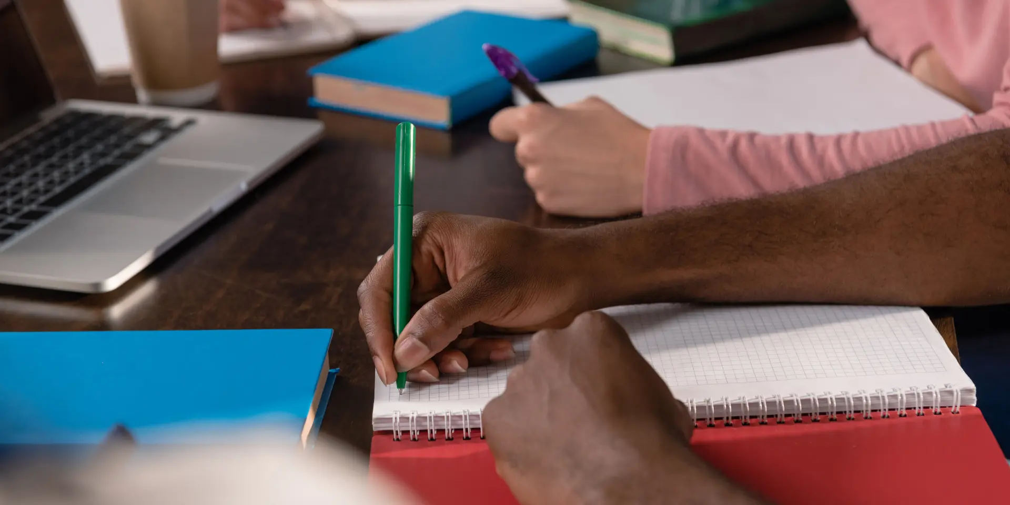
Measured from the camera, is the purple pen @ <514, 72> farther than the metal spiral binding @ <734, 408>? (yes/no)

Yes

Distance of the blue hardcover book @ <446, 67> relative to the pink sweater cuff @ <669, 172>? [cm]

About 24.3 centimetres

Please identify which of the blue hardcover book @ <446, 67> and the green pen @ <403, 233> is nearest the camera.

The green pen

